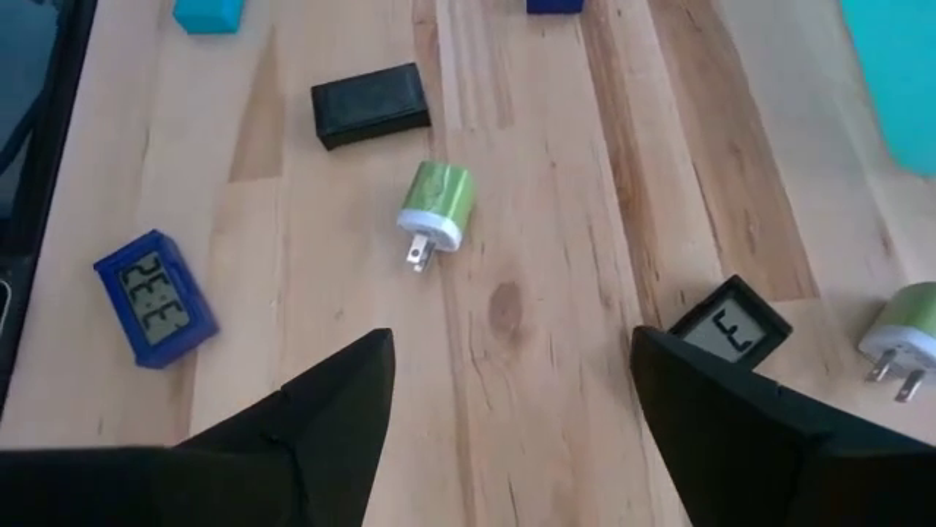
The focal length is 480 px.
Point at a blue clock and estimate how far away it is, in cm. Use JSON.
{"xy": [164, 314], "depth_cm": 23.0}
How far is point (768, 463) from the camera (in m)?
0.064
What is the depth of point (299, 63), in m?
0.292
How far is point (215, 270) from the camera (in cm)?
25.0
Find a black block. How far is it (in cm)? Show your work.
Position in the image: (369, 107)
Edge pixels: (316, 119), (423, 93)
Span in pixels = √((423 - 316)² + (119 - 93)²) = 110 px
Physical span ≈ 6.0 cm
Depth = focal length × physical span / span in pixels = 480 × 6.0 / 110 = 26.2 cm
